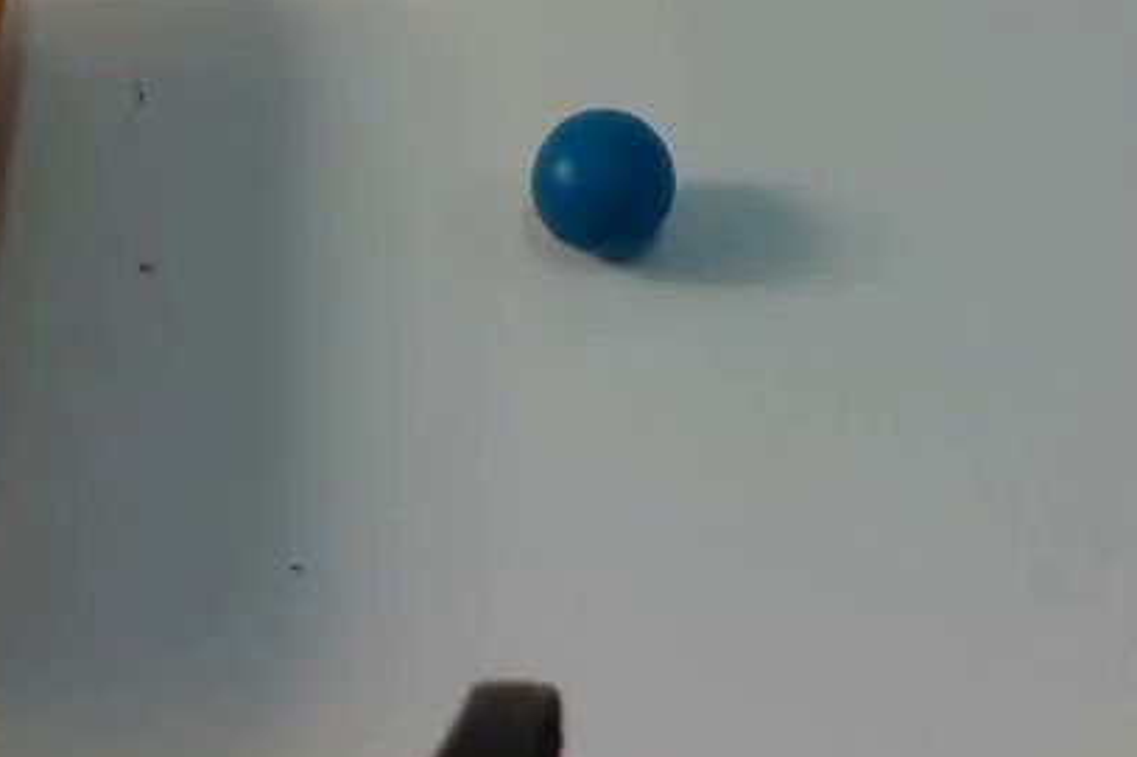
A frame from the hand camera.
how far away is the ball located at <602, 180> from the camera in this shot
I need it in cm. Close to 46.7 centimeters.
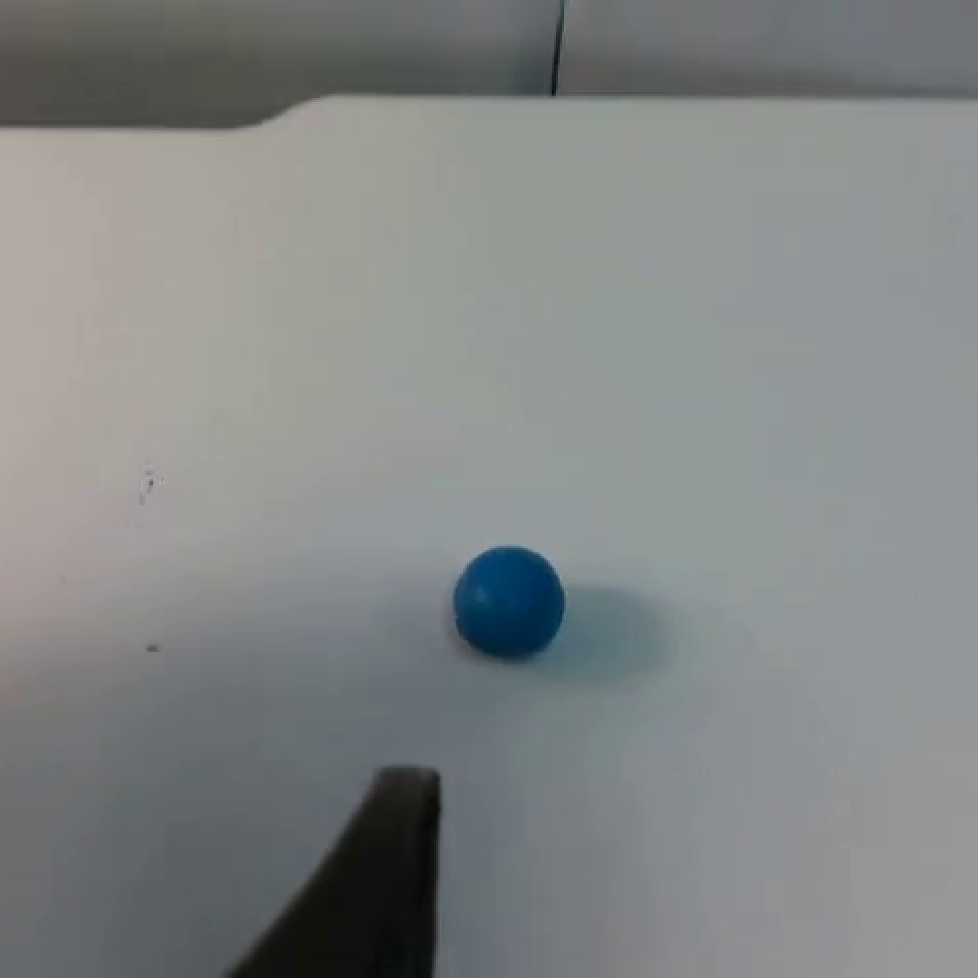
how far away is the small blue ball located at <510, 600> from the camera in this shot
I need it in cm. Close to 43.7 centimeters.
